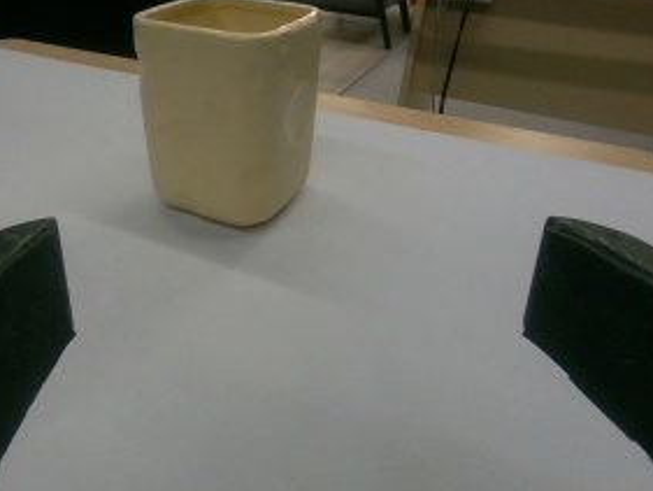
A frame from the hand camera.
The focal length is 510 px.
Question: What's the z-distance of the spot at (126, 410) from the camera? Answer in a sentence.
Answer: The distance between the lens and the spot at (126, 410) is 188 millimeters.

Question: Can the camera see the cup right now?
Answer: Yes.

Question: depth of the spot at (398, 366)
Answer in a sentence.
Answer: The distance between the lens and the spot at (398, 366) is 221 millimeters.

